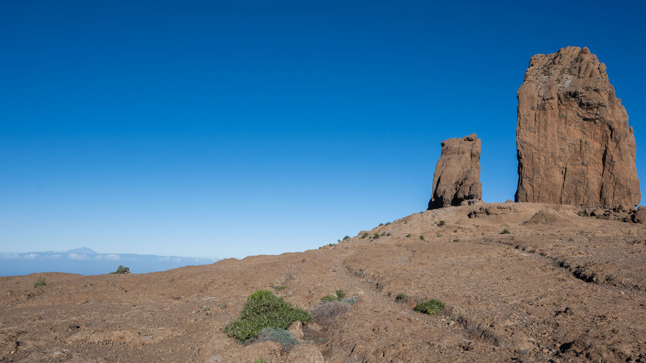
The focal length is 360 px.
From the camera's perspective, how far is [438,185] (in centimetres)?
5393

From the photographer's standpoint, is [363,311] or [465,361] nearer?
[465,361]

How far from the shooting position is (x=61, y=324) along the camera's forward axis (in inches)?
463

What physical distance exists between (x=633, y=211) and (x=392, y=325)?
32.3 metres

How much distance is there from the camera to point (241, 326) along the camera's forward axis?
10923mm

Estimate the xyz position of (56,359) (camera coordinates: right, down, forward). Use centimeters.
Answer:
(-660, 440, 902)

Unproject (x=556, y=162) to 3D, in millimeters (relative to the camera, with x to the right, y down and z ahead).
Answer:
(25358, -2021, 39263)

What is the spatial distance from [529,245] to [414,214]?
24511 mm

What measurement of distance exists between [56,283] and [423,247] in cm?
2394

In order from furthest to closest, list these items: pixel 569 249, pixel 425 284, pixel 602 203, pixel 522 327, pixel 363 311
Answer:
1. pixel 602 203
2. pixel 569 249
3. pixel 425 284
4. pixel 363 311
5. pixel 522 327

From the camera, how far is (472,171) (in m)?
48.7

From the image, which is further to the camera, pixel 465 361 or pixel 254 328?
pixel 254 328

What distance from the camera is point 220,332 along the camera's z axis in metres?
11.5

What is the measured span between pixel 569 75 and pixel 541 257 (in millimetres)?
29996

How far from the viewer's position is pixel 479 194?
150 ft

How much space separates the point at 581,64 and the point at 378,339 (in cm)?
4360

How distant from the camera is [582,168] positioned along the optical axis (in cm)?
3802

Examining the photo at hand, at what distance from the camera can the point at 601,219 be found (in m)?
32.1

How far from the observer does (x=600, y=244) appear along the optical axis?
2050 centimetres

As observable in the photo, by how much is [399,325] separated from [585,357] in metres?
4.71

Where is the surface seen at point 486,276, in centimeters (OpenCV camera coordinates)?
(763, 446, 1697)

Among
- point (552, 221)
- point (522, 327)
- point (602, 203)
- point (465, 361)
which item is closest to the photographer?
point (465, 361)

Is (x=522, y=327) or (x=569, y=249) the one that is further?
(x=569, y=249)
